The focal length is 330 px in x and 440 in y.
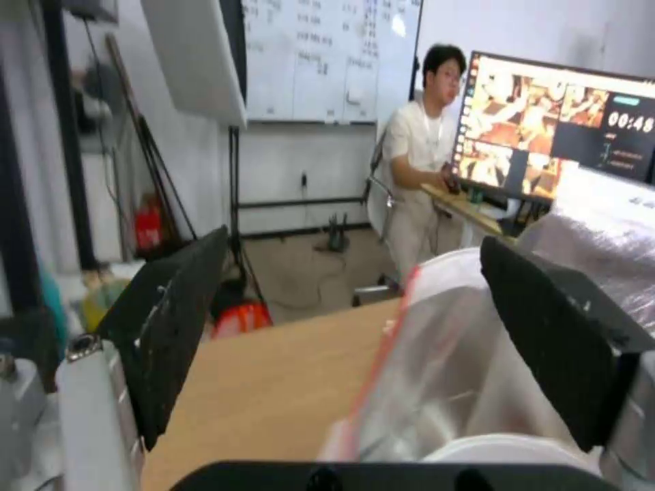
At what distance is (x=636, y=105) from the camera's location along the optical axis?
43.71 inches

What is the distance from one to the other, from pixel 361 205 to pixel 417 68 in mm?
1124

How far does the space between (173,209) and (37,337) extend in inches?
94.09

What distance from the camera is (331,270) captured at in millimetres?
2814

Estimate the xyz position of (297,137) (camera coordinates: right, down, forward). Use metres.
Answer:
(-0.259, -0.725, 3.008)

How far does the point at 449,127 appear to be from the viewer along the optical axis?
83.20 inches

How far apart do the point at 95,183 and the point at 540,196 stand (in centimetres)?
181.0

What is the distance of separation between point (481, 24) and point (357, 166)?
5.416 ft

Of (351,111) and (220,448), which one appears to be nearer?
(220,448)

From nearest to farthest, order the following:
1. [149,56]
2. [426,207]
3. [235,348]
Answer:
[235,348], [426,207], [149,56]

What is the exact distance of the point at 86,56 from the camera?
1.878 meters

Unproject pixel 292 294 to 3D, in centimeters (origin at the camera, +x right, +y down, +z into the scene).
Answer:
(-25.3, 28.1, 246.8)

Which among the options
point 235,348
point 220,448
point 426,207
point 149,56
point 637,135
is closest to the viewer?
point 220,448

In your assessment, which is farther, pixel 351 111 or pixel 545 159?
pixel 351 111

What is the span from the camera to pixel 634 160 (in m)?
1.123

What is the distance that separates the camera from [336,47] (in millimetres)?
2787

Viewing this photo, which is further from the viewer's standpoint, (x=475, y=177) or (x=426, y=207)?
(x=426, y=207)

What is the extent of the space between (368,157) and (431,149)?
1354mm

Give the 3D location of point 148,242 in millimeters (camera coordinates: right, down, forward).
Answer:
(-1265, -9, 2351)

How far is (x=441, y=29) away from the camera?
3.191 metres

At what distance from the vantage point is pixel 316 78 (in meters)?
2.778

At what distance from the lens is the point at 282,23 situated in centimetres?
254.1

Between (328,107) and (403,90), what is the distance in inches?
32.32
